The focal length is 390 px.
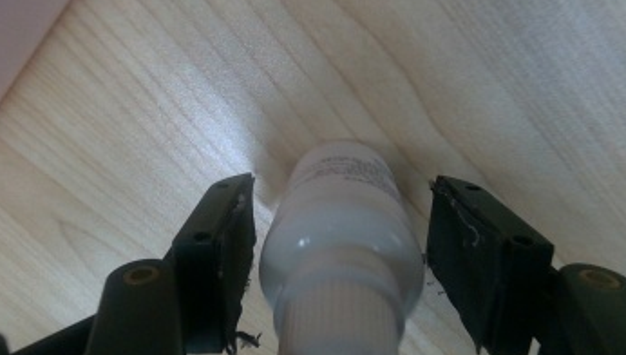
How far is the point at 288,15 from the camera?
0.341 feet

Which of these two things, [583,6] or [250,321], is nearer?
[583,6]

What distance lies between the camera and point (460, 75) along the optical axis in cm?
10.6

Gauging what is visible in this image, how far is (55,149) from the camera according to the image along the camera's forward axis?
121mm

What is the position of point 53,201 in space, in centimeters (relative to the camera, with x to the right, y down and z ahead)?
(-8.6, 0.8, 12.7)

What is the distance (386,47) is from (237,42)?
4.0 cm

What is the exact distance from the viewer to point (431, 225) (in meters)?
0.095

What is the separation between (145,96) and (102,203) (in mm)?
40

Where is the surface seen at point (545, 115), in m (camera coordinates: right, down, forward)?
(0.063, -0.017, 0.108)

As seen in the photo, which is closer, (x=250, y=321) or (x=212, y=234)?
(x=212, y=234)

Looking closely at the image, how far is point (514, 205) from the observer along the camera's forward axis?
0.384ft

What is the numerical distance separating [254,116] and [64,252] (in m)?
0.084

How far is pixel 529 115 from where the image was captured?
108 millimetres

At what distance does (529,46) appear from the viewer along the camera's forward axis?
103 mm

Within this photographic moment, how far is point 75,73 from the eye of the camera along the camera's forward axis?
0.112m

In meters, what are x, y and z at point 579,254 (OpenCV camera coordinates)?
(0.082, 0.024, 0.121)

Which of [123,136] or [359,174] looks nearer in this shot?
[359,174]

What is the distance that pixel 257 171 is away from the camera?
0.389ft

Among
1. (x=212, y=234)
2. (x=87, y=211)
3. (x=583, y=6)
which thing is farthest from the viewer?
(x=87, y=211)

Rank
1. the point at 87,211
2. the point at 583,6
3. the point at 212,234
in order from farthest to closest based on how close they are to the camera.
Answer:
the point at 87,211 > the point at 583,6 > the point at 212,234

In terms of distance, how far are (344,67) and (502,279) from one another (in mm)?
66

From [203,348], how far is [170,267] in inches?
0.71

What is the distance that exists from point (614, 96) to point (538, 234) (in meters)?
0.061
